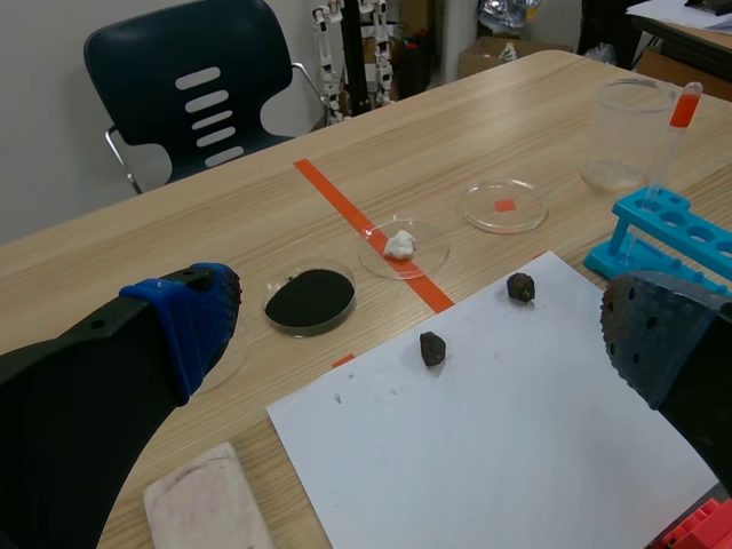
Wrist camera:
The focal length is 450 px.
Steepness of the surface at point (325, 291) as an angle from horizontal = 3 degrees
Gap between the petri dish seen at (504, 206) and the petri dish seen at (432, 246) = 3.6 centimetres
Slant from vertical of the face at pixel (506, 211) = 90 degrees
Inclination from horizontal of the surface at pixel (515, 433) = 1 degree
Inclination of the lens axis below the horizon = 44 degrees
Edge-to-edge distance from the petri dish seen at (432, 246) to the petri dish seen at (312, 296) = 1.9 centimetres
